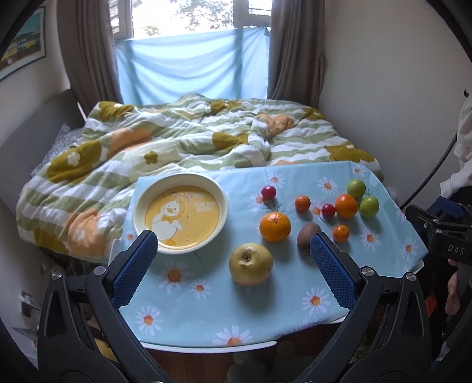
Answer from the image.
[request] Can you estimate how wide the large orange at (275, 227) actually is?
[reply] I'd estimate 58 mm.
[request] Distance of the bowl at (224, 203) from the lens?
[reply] About 357 mm from the camera.
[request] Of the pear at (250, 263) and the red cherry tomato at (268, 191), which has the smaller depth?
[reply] The pear is closer to the camera.
